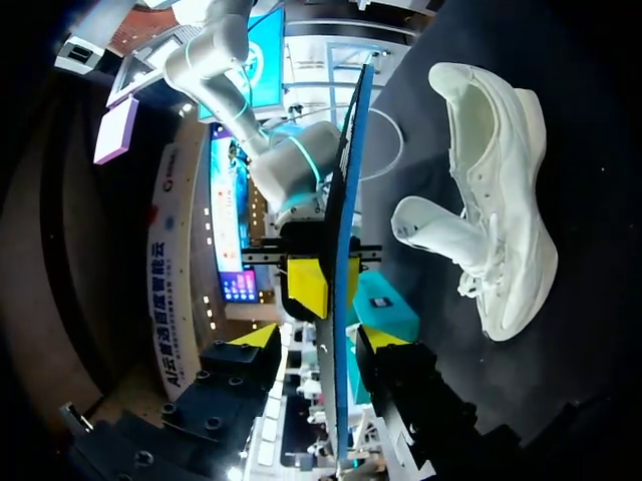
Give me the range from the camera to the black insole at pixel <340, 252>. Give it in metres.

0.084

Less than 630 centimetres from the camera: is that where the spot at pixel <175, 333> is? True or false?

true

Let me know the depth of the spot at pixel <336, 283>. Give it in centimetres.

8.5

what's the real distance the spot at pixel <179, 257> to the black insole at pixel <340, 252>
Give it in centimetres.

584.4

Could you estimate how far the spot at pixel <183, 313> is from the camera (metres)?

4.517

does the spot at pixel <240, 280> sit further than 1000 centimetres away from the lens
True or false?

false

